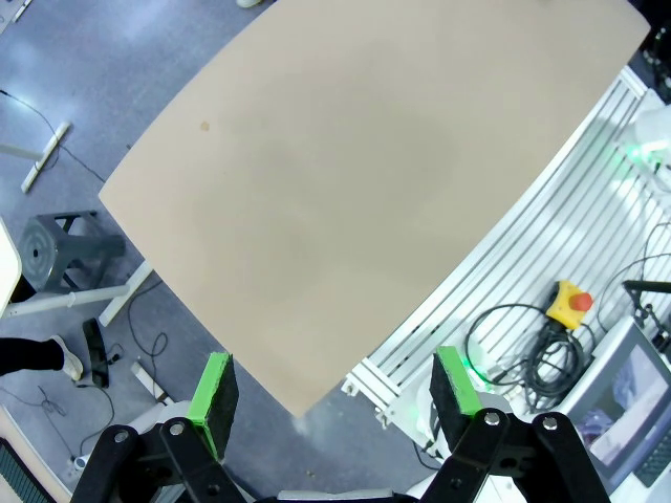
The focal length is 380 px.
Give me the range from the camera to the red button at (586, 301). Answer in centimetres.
The red button at (586, 301) lies at roughly 62.1cm from the camera.
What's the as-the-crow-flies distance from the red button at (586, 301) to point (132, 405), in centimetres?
Taking depth into account, the red button at (586, 301) and point (132, 405) are 193.2cm apart.
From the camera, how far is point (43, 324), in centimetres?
The distance between the camera and point (43, 324) comes out to 169.1cm.
